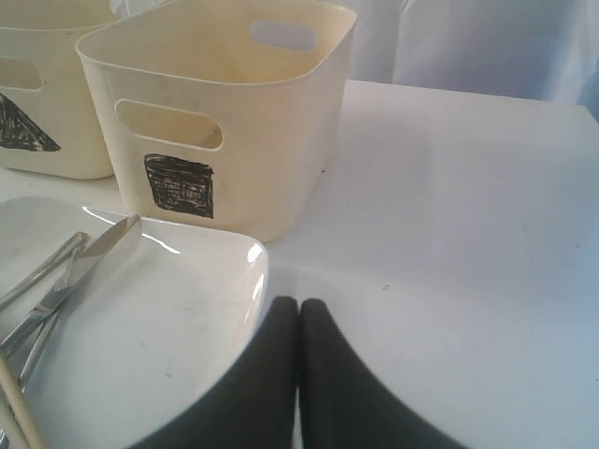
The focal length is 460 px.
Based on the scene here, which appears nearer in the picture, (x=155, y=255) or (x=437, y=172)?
(x=155, y=255)

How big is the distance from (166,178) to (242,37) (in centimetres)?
22.9

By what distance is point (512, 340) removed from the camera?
1.038 feet

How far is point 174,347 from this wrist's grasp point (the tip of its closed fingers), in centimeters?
20.6

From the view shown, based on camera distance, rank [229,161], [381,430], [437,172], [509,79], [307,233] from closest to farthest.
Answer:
[381,430] < [229,161] < [307,233] < [437,172] < [509,79]

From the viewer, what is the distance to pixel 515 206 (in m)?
0.448

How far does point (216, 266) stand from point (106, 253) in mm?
83

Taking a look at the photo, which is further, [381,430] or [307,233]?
[307,233]

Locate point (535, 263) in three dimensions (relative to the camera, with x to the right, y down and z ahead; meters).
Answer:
(0.195, 0.049, 0.382)

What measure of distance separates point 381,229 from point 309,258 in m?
0.077

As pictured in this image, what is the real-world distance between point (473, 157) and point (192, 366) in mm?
388

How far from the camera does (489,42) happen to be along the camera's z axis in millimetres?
682

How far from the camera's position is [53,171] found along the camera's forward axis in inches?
17.83

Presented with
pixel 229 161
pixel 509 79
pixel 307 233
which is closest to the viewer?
pixel 229 161

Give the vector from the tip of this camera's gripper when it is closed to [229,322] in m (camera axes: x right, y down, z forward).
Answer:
(-0.046, 0.049, 0.195)

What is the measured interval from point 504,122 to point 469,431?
1.475 ft

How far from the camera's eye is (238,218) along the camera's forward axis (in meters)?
0.368

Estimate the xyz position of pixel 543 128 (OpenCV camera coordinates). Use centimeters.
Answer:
(31.1, -9.6, 59.2)

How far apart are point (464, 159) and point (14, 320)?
1.478 feet

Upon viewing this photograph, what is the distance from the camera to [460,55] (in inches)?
27.62

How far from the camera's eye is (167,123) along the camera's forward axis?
0.446m

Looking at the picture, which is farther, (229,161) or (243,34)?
(243,34)

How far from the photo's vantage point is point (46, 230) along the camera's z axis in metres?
0.376

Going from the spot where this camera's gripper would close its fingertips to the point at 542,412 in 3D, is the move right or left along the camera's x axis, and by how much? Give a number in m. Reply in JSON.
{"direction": "right", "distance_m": 0.144}

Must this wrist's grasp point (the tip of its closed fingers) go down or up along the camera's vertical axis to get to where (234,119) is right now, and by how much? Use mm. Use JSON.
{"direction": "up", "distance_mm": 87}

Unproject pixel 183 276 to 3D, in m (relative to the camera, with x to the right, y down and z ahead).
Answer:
(-0.087, 0.055, 0.349)

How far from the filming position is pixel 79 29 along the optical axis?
344mm
